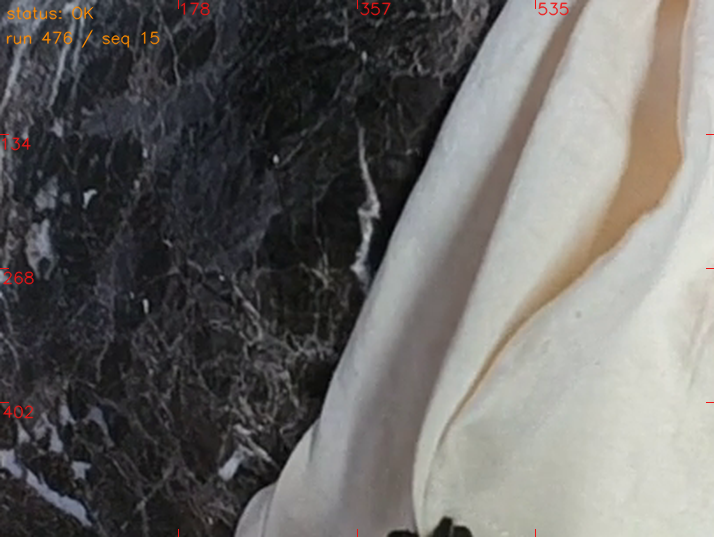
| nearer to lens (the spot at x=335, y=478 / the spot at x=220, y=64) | the spot at x=335, y=478 |
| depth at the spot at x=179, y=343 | 147 mm |
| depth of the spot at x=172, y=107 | 151 mm |
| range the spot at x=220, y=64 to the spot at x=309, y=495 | 108 mm |
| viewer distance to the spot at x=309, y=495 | 128 mm |
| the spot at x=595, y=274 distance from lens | 110 mm |
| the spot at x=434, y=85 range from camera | 136 mm |
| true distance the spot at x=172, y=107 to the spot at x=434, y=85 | 69 mm |
